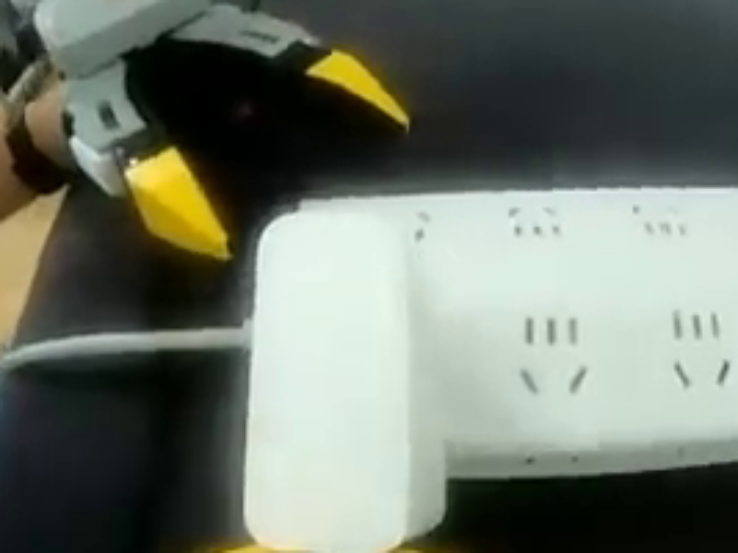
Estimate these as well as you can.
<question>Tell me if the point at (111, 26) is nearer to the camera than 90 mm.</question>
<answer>No</answer>
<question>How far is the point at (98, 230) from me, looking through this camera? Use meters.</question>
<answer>The depth of the point at (98, 230) is 0.273 m.</answer>
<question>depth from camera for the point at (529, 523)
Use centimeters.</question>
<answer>The point at (529, 523) is at a depth of 15.4 cm.</answer>
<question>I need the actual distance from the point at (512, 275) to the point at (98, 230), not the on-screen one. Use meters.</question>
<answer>The distance from the point at (512, 275) to the point at (98, 230) is 0.206 m.</answer>
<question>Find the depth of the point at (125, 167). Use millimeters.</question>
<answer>The point at (125, 167) sits 209 mm from the camera.</answer>
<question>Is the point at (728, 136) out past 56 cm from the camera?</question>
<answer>No</answer>
